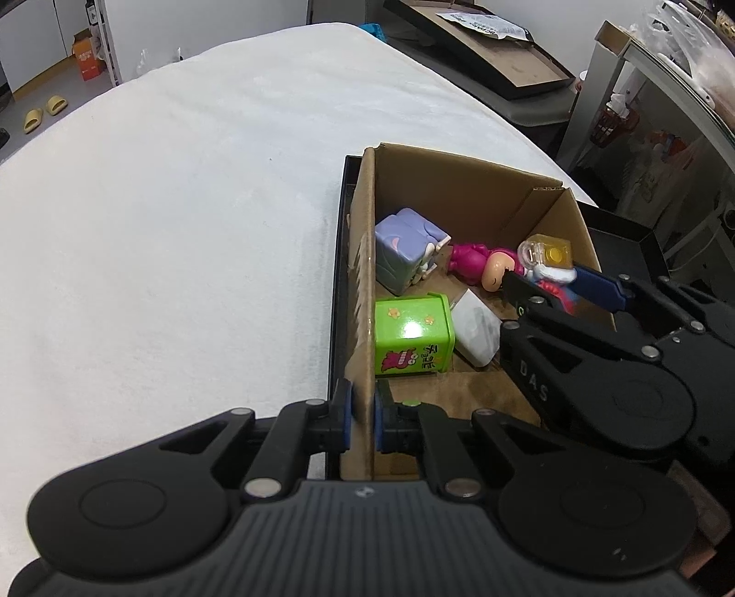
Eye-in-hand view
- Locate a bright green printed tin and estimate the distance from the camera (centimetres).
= column 413, row 332, 19.3 centimeters
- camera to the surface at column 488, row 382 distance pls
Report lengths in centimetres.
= 22.1
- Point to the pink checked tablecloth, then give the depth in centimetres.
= pink checked tablecloth not visible
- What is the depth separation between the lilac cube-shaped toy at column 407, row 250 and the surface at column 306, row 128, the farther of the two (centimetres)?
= 12.1
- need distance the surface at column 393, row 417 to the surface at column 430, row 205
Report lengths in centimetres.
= 17.7
